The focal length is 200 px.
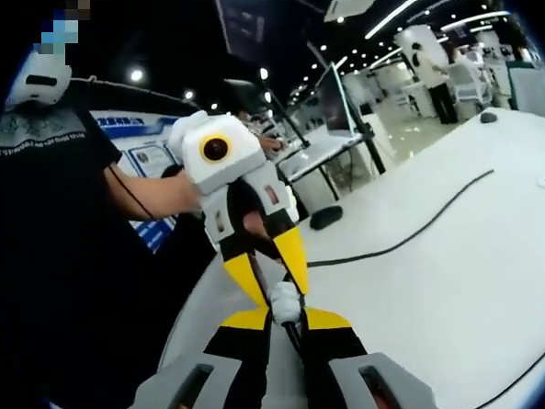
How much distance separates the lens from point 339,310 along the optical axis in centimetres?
26.7

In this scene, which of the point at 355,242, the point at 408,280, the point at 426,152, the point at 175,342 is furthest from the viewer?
the point at 426,152

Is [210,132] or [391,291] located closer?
[210,132]

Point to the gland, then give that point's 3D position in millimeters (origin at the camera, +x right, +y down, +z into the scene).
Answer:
[285, 301], at (8, 61, 110)

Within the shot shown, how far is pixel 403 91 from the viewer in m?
2.94

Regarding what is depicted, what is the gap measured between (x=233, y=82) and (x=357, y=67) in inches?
198.55

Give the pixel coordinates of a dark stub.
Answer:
(296, 335)

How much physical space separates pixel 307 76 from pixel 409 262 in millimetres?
5557

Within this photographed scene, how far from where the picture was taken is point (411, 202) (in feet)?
1.22

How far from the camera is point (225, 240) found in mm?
161

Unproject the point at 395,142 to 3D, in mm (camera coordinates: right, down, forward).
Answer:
(2146, -1135, 2804)

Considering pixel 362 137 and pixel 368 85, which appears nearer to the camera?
pixel 362 137

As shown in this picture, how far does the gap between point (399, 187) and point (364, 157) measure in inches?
64.62

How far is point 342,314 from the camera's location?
0.26 m

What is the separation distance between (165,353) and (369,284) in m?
0.32

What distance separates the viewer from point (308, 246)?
482 millimetres

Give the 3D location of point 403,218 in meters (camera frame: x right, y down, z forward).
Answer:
(0.281, 0.026, 0.352)

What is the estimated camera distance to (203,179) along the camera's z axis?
170 millimetres

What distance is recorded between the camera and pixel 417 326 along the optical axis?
0.16 meters
